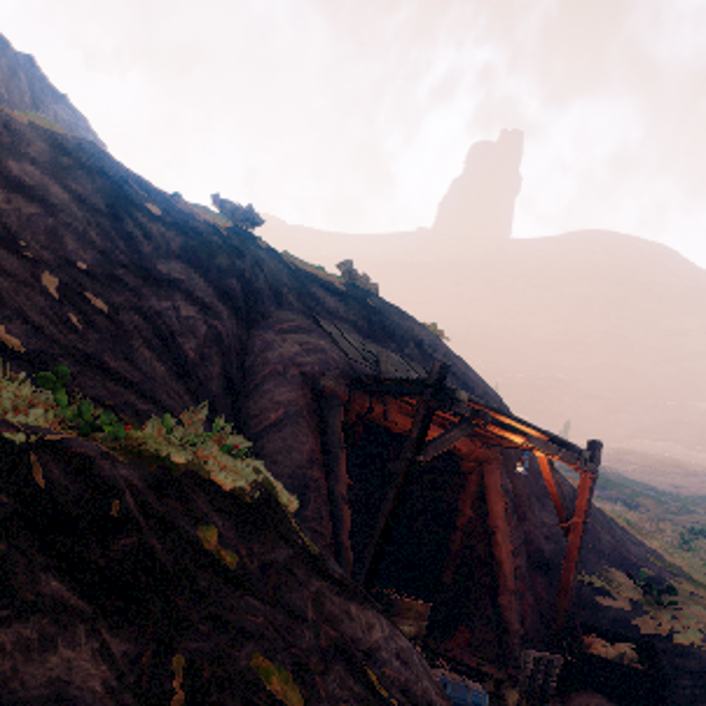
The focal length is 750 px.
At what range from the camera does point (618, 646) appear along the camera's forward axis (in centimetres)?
1403

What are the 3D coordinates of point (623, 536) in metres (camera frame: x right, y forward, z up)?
(6.97, 20.46, -4.90)

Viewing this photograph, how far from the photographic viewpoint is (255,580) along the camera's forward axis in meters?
6.00

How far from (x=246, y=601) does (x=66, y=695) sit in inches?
66.5

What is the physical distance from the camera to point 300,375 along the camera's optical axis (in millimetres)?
13423

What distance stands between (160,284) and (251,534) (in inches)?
288

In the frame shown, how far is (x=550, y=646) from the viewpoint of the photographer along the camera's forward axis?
14680mm

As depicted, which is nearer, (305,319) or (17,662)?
(17,662)

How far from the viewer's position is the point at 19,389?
6.59 metres

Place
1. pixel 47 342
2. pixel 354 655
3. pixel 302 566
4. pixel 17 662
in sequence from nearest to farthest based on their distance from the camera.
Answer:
pixel 17 662 < pixel 354 655 < pixel 302 566 < pixel 47 342

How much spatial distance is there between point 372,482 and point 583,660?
264 inches

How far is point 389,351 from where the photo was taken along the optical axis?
56.1 feet

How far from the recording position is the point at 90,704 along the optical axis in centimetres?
434

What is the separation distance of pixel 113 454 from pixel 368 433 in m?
11.9

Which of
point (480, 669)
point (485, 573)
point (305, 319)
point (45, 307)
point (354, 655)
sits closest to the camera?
point (354, 655)

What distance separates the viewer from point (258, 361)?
1341 cm

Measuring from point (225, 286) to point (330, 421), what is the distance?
10.6ft

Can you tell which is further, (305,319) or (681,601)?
(681,601)

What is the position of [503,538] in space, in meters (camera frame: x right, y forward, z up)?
(3.03, 15.78, -3.89)

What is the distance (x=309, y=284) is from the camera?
17841mm

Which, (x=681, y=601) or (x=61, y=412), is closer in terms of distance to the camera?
(x=61, y=412)

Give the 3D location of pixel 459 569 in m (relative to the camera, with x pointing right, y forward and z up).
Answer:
(2.24, 16.55, -4.79)

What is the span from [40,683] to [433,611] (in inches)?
509
